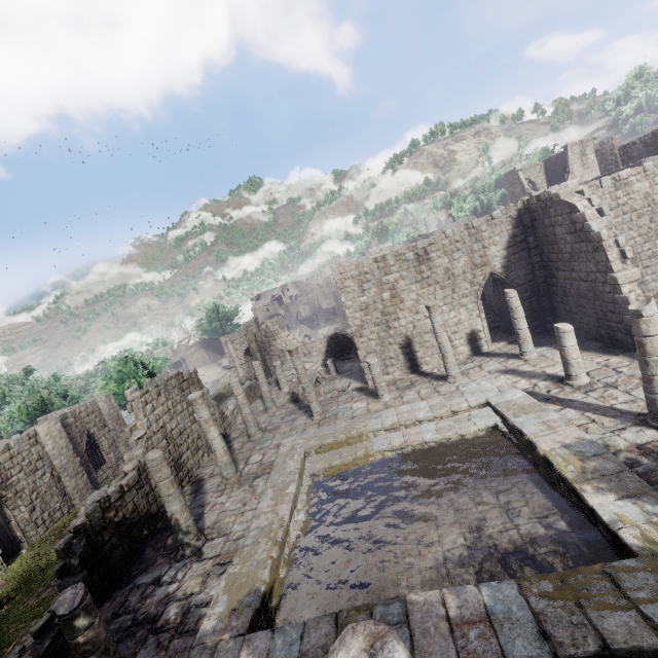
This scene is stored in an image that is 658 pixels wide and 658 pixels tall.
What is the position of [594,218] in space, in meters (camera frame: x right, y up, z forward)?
(10.18, 4.23, 12.60)

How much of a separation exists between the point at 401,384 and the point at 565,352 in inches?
308

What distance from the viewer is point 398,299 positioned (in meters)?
18.1

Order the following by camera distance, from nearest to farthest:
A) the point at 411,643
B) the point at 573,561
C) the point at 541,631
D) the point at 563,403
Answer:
the point at 541,631 → the point at 411,643 → the point at 573,561 → the point at 563,403

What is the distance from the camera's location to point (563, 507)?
760cm

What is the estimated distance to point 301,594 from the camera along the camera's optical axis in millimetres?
7852

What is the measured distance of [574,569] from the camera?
5699 mm

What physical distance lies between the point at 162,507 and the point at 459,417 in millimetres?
12135

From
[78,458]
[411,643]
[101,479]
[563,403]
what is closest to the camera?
[411,643]

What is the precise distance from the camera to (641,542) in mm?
5797

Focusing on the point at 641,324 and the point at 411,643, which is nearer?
the point at 411,643

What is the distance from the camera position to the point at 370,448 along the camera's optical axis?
12875 mm

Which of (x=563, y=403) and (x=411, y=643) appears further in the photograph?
(x=563, y=403)

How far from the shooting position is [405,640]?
5.48m

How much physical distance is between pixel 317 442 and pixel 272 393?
38.7ft

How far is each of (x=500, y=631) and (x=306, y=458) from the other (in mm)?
9300

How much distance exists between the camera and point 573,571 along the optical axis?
5.68 metres

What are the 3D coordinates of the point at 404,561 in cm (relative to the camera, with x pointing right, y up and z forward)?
(176, -541, 764)

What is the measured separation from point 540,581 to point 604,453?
3.99 m

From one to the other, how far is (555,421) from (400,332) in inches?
372

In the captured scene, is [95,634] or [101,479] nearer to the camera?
[95,634]

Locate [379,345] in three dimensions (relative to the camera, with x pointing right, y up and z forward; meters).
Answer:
(2.84, -0.95, 18.34)

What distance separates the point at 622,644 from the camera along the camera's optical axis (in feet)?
14.9
